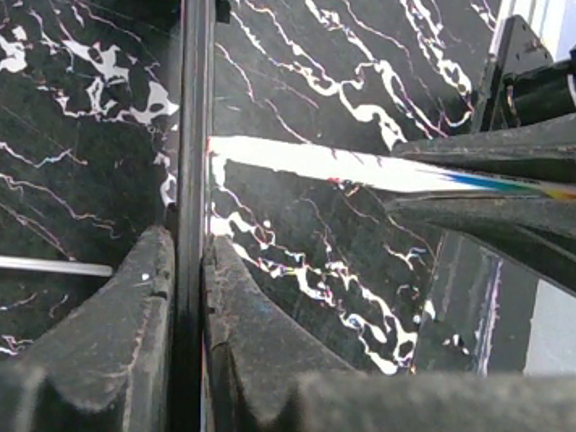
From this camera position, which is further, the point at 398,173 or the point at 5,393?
the point at 398,173

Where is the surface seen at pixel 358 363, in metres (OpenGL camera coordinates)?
(0.041, -0.089, -0.442)

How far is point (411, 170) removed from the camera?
223 mm

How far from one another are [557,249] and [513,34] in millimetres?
477

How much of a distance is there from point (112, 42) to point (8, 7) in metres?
0.057

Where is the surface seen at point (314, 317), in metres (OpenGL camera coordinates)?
(0.014, -0.059, -0.423)

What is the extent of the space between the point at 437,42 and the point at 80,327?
1.746 feet

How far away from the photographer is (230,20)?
0.419 metres

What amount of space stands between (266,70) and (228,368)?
0.367 m

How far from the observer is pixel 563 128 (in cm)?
21.4

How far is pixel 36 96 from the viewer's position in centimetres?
31.8

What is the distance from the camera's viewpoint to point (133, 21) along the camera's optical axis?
0.365 meters

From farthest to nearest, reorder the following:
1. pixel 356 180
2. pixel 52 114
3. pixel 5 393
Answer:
1. pixel 52 114
2. pixel 356 180
3. pixel 5 393

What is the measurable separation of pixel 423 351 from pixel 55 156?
0.285 m

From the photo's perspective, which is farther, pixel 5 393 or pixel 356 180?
pixel 356 180

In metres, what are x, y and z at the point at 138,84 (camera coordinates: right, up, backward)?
(-0.080, 0.070, -0.361)

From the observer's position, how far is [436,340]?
50.1 centimetres

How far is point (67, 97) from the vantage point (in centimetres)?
32.9

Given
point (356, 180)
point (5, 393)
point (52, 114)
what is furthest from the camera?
point (52, 114)

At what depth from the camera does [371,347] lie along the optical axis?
45.2 centimetres

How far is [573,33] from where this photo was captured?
767mm

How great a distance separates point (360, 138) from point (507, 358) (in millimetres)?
209
